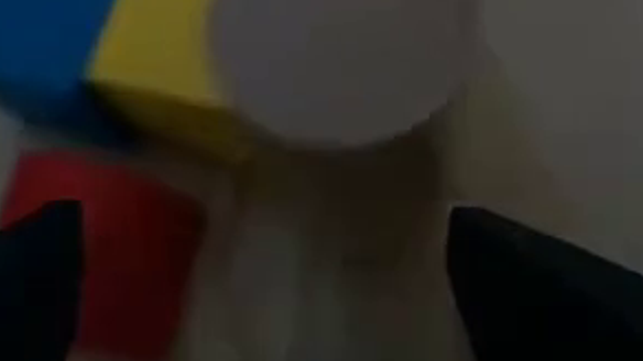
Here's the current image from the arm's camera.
In the depth comparison of the surface at <64, 23> and the surface at <265, 56>, the closer one is the surface at <265, 56>.
Seen from the camera, of the surface at <498, 130> and the surface at <382, 82> the further one is the surface at <498, 130>.
In this image, the depth of the surface at <494, 113> is roughly one hundred thirty-seven millimetres.
The photo places the surface at <571, 177> at a depth of one hundred thirty-three millimetres.
From the viewpoint of this photo, the surface at <586, 177> is one hundred thirty-two millimetres away.
